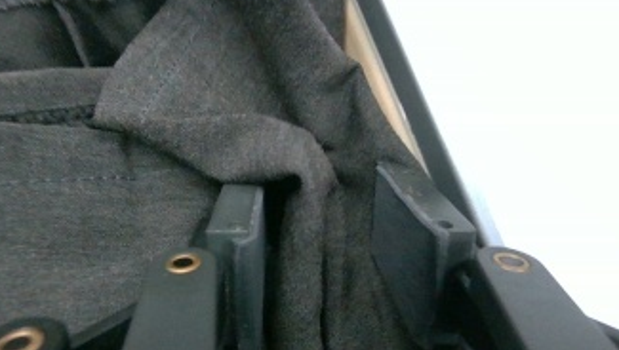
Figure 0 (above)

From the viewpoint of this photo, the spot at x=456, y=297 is 7.9 centimeters away.
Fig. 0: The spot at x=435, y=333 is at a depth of 8.0 centimeters.
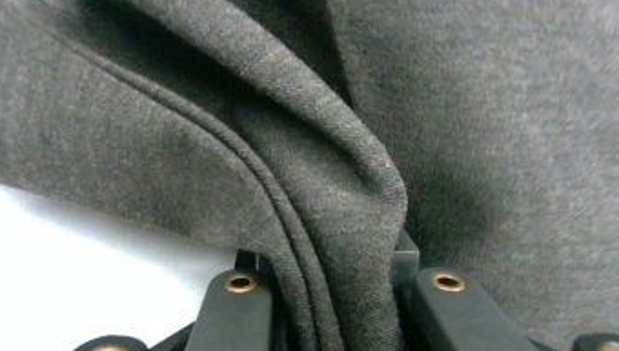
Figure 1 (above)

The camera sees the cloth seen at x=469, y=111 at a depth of 8.9 centimeters.
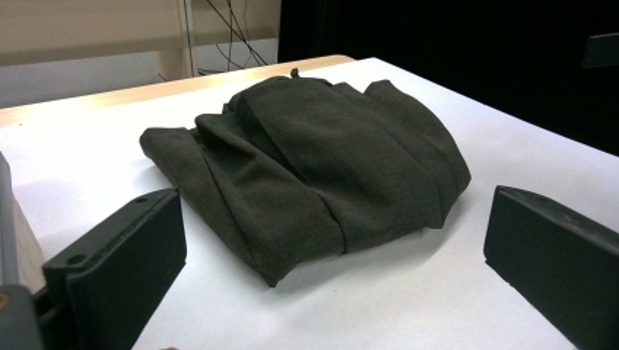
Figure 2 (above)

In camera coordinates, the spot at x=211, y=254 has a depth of 24.9 centimeters.
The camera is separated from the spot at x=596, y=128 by 77.7 centimeters.
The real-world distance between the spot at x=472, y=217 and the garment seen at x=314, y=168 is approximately 17.2 centimeters.
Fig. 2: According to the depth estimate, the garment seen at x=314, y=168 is 26.1 centimeters from the camera.
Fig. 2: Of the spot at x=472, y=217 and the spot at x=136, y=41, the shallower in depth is the spot at x=472, y=217.
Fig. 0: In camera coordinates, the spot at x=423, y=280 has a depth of 8.3 centimeters.
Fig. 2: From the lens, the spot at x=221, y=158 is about 28.6 centimeters away.
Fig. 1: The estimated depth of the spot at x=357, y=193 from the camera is 7.5 centimeters.
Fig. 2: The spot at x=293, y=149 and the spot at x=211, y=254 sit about 10.8 centimeters from each other.
